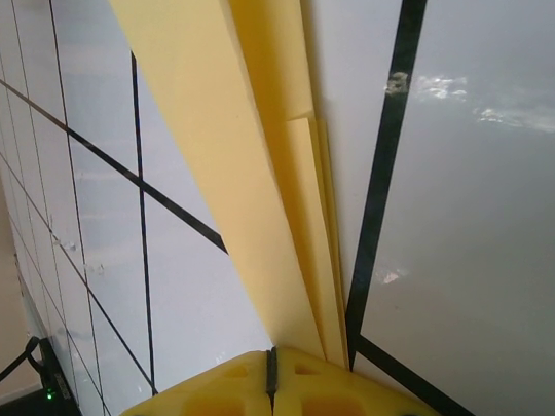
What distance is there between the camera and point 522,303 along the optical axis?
0.172ft

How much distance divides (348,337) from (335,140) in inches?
1.48

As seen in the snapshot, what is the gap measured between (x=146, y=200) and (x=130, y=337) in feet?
0.293

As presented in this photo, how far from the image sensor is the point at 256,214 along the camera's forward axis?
8.7 cm

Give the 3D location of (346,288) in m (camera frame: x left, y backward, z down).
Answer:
(-0.013, -0.076, 0.015)

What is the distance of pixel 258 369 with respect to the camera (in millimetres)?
78

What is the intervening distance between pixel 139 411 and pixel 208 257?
5.6 cm

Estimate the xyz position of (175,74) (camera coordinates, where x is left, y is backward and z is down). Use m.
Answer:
(0.024, -0.095, -0.031)

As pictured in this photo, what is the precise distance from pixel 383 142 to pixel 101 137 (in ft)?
0.472

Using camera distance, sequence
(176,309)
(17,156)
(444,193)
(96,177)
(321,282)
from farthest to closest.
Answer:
(17,156)
(96,177)
(176,309)
(321,282)
(444,193)

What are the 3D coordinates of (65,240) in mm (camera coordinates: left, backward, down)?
(152, -283, 23)

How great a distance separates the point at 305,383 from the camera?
0.073 m

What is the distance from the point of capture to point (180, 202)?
0.410 ft

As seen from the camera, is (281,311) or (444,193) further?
(281,311)

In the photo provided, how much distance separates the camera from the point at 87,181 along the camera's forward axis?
20.3 cm

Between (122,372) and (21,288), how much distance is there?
1.816 ft

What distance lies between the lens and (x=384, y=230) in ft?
0.220

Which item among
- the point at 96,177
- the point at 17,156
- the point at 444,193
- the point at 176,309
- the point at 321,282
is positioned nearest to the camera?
the point at 444,193

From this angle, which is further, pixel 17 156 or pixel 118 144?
pixel 17 156

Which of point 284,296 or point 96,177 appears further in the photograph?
point 96,177

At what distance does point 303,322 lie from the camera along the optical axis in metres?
0.084

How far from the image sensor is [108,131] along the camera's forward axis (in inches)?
6.46
